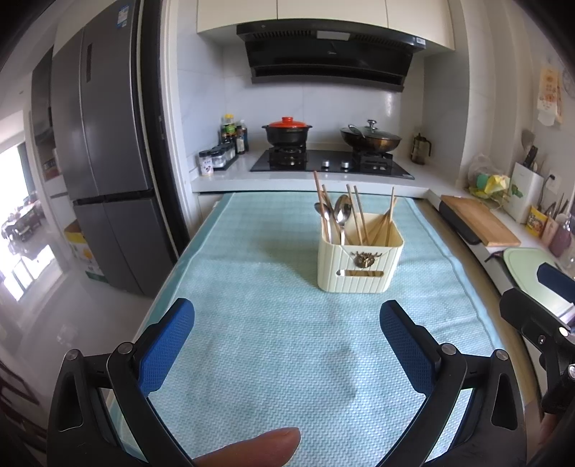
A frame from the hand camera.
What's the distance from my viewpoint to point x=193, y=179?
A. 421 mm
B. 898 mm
B

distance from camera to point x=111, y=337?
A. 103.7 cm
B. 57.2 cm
A

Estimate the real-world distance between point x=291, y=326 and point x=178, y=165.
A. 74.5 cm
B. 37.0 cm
A

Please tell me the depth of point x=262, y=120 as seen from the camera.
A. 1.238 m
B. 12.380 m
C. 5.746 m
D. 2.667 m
A

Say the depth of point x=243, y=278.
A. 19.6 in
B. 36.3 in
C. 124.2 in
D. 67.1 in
A

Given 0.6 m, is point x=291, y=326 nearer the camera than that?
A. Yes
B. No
A

